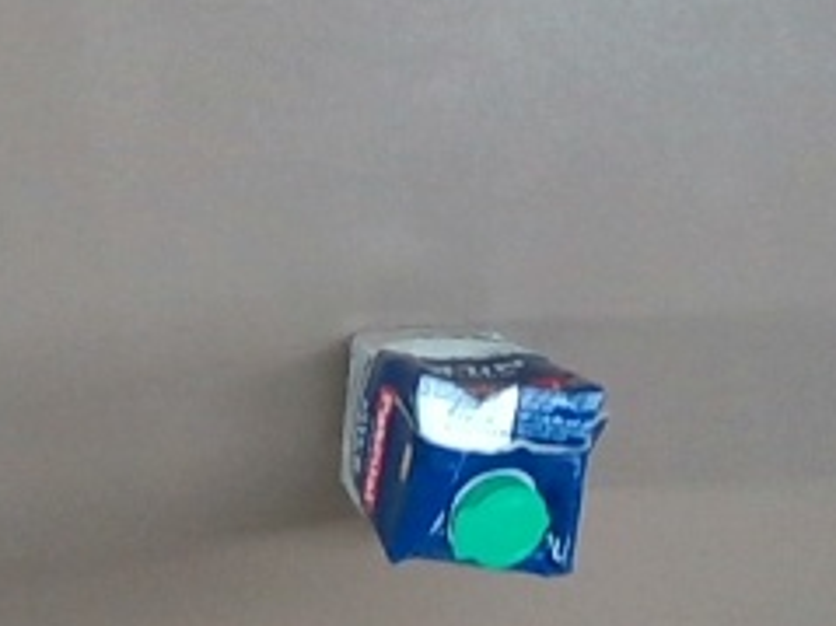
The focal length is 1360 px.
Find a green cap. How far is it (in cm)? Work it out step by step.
Position in the image: (498, 522)
Edge pixels: (452, 508), (547, 529)
Apparent span = √((547 − 452)² + (529 − 508)²) = 97 px
Actual span ≈ 3.3 cm
Depth = focal length × actual span / apparent span = 1360 × 3.3 / 97 = 46.3 cm
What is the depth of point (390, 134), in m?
0.638
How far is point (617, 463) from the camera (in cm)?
65.2
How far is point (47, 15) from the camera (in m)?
0.641
